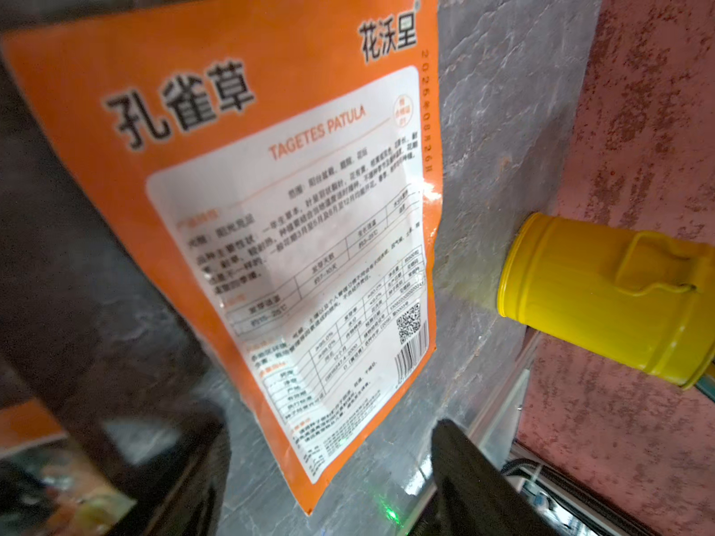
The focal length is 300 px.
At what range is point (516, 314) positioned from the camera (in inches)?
10.53

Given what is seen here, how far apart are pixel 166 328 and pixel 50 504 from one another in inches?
1.64

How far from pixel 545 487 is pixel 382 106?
2.262ft

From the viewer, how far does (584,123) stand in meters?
0.331

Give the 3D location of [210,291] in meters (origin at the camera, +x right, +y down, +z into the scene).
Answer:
(-0.038, 0.006, 0.074)

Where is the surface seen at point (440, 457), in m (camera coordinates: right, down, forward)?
(0.024, 0.052, 0.091)

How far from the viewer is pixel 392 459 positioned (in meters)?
0.207

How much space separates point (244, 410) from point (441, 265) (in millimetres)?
123

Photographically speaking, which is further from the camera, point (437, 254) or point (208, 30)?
point (437, 254)

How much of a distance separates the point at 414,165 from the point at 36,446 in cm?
13.1

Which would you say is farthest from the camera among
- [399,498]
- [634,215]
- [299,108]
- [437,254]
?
[634,215]

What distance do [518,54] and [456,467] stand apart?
18.5 cm

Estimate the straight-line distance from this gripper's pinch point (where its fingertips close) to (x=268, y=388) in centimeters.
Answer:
2.4

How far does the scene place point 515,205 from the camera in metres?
0.235

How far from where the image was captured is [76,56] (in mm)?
45

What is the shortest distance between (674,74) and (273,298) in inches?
15.03

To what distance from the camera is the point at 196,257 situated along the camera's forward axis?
69 millimetres

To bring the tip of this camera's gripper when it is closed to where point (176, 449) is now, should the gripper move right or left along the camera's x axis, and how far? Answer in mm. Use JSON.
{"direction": "left", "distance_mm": 43}

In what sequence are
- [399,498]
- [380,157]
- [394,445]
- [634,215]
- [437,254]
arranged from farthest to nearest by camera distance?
1. [634,215]
2. [399,498]
3. [394,445]
4. [437,254]
5. [380,157]

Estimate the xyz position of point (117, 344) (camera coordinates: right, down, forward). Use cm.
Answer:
(-5.4, 1.6, 6.3)

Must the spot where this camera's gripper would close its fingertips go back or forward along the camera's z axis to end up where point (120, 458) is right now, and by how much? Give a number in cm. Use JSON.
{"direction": "back", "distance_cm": 2.5}

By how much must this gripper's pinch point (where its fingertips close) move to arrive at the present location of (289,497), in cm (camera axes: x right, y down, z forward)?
(-2.1, 4.5, 3.6)

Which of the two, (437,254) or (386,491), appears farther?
(386,491)

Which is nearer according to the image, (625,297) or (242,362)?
(242,362)

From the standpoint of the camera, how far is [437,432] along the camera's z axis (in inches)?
3.68

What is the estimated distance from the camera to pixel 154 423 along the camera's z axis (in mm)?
74

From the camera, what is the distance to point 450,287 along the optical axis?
193 mm
